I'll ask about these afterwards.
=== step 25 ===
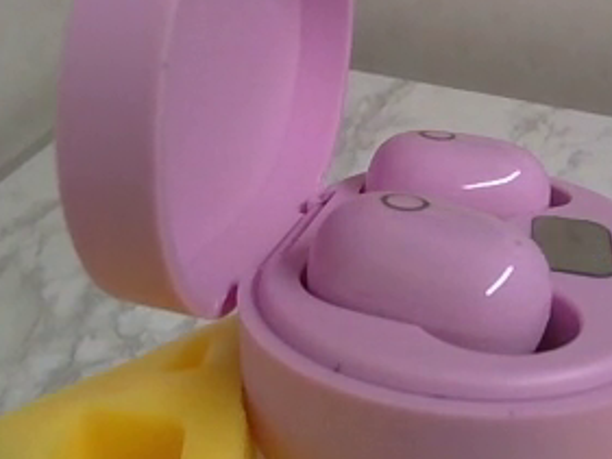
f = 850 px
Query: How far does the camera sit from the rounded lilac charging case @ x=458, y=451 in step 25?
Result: about 60mm
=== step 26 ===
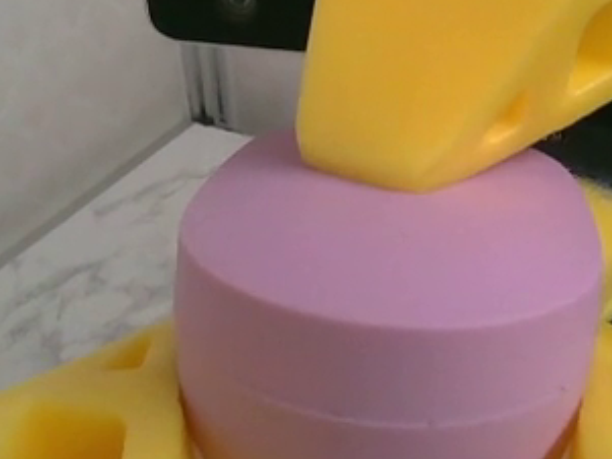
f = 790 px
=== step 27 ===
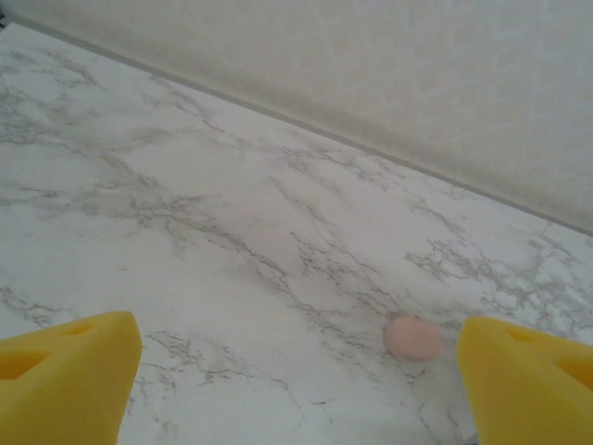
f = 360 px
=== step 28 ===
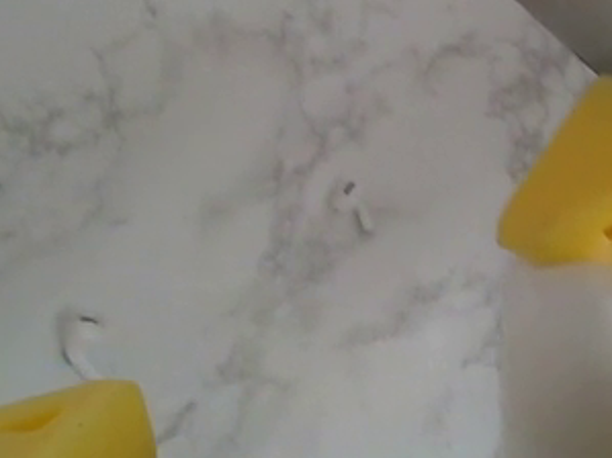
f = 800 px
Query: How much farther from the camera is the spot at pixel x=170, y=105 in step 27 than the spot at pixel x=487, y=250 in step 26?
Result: 400mm
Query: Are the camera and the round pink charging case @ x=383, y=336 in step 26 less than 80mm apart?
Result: yep
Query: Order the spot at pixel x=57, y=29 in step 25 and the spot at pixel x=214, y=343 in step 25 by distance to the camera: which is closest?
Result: the spot at pixel x=214, y=343 in step 25
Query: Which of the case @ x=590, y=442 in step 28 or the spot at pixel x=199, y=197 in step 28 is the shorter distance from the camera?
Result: the case @ x=590, y=442 in step 28
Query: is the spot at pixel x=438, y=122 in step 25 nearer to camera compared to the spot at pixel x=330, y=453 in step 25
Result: nope
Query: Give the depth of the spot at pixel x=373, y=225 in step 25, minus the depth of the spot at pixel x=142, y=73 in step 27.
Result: -408mm
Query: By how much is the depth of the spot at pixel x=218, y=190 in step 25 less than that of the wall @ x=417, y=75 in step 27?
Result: 384mm
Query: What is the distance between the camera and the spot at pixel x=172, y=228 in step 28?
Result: about 419mm
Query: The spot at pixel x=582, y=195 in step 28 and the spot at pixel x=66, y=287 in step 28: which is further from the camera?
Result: the spot at pixel x=66, y=287 in step 28
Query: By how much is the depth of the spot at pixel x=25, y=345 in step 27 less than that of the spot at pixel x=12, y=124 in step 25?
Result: 644mm
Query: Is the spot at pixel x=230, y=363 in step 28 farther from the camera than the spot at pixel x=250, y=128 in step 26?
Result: nope
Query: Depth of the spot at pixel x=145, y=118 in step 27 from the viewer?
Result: about 439mm
